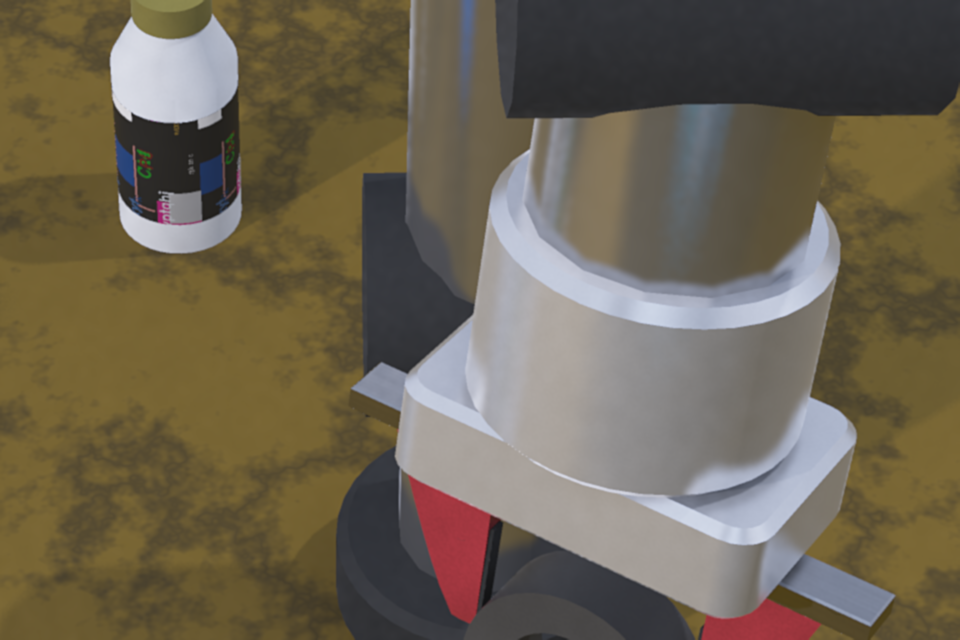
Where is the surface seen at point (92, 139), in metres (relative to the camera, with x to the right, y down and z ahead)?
(-0.155, -0.072, 1.338)

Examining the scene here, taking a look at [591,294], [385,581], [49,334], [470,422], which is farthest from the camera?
[49,334]

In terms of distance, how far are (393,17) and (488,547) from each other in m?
0.670

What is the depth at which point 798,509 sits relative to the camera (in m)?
0.696

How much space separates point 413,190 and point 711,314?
36.9cm

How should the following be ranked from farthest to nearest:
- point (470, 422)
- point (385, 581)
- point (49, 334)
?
1. point (49, 334)
2. point (385, 581)
3. point (470, 422)

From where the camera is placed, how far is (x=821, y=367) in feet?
4.135

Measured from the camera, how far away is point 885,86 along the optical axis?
63.2cm

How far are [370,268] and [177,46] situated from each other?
229 millimetres

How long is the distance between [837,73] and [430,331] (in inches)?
16.46

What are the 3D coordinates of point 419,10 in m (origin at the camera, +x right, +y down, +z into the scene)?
(-0.018, -0.090, 0.965)

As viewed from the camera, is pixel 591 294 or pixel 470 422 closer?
pixel 591 294

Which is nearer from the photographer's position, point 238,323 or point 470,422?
point 470,422

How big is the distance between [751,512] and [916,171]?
2.201ft

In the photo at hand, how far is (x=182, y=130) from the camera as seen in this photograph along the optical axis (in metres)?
1.249

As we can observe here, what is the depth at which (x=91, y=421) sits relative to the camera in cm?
122.9

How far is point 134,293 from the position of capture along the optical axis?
1.277 metres

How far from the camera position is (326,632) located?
3.811 feet

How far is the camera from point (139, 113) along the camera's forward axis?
124.7 cm

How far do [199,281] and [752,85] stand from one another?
2.208ft

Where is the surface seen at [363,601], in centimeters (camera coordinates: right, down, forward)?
(-4.0, 9.6, 113.4)

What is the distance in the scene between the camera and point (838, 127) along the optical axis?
1357mm
